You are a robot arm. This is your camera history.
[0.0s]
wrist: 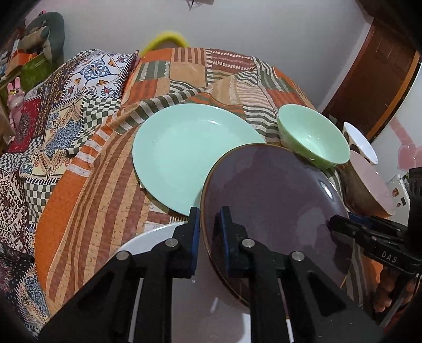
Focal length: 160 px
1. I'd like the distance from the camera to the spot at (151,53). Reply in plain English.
17.6 inches.
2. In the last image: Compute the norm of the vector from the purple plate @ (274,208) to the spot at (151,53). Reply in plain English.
Just about 24.3 inches.
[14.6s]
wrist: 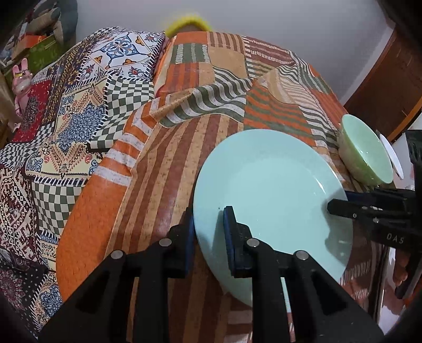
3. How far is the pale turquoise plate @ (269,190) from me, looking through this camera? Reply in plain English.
Looks like 5.8 inches.
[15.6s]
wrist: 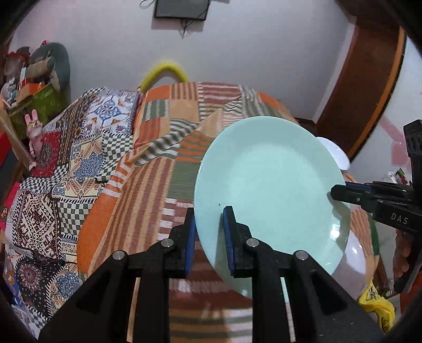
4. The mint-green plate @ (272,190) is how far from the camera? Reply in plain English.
Estimated at 5.7 inches.
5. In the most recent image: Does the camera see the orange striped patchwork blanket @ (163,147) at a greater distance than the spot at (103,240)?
Yes
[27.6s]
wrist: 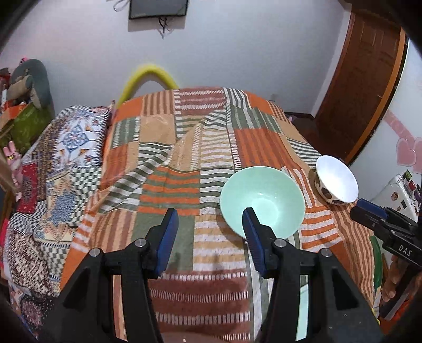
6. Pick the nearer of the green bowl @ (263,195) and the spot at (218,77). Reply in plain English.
The green bowl @ (263,195) is closer to the camera.
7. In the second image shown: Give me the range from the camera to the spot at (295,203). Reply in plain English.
Roughly 5.7 inches.
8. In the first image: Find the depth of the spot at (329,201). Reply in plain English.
6.6 inches.
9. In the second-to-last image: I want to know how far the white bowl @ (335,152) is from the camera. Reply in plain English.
About 16.6 inches.
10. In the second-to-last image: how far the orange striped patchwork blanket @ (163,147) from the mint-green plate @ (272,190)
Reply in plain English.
12.6 inches
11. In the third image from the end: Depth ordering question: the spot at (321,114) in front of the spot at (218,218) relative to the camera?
No
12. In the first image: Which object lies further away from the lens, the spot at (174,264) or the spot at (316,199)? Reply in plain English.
The spot at (316,199) is deeper.
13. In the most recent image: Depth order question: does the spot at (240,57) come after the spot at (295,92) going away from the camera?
No
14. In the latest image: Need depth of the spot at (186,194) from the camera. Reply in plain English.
That's 12.2 inches.
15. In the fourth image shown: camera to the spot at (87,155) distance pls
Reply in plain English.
Maybe 15.8 inches.
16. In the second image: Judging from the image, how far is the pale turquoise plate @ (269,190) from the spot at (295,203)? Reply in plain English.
Best guess: 1.3 inches.
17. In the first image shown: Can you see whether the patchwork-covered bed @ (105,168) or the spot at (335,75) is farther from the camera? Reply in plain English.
The spot at (335,75), it's more distant.
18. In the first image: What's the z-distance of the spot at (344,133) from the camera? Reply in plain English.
The spot at (344,133) sits about 11.4 inches away.
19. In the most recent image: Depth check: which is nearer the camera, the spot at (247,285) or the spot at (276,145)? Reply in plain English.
The spot at (247,285) is nearer.
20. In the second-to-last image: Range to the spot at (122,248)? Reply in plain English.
Close to 8.4 inches.
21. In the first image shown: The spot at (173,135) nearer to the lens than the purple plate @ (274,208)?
No
